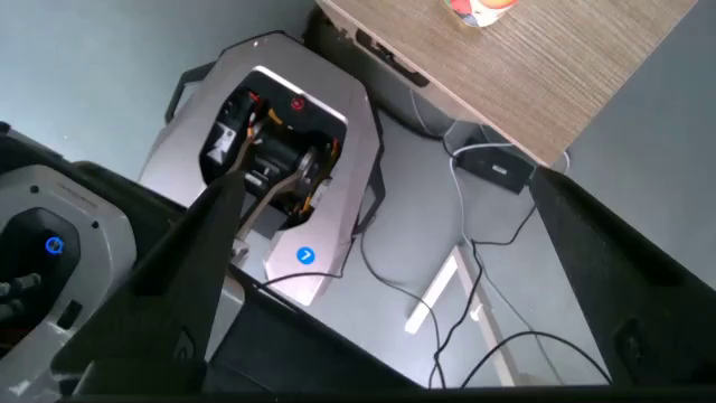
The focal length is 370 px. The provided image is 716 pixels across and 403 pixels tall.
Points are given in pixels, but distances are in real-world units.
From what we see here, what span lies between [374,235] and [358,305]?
0.828 ft

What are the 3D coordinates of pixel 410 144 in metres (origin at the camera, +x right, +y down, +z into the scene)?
(0.161, -0.163, 1.095)

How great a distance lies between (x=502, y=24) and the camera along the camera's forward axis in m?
0.34

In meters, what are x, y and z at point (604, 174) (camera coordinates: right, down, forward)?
(0.722, -0.074, 1.052)

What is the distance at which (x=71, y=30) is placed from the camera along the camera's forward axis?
1126mm

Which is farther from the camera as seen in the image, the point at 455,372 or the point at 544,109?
the point at 455,372

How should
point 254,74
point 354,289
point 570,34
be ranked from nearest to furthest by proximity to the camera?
point 570,34 < point 254,74 < point 354,289

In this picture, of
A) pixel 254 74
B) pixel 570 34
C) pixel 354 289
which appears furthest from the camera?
pixel 354 289

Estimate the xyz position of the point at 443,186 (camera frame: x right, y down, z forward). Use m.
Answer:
(0.266, -0.040, 1.112)

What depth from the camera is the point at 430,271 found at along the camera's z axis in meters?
1.18

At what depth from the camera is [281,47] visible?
2.962ft

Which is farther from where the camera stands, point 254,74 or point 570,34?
point 254,74

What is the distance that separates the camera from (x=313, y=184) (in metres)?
1.00

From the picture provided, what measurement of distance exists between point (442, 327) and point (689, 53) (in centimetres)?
105.6

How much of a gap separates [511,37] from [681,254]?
1.16 meters

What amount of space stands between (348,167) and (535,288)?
2.376 ft

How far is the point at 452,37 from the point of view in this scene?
0.35m

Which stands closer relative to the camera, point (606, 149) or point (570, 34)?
point (570, 34)

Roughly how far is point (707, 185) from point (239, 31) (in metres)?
1.43

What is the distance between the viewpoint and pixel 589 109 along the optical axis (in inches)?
13.61

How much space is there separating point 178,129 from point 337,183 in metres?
0.41

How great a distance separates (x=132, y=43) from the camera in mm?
1118

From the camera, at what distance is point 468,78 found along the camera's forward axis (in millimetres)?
354
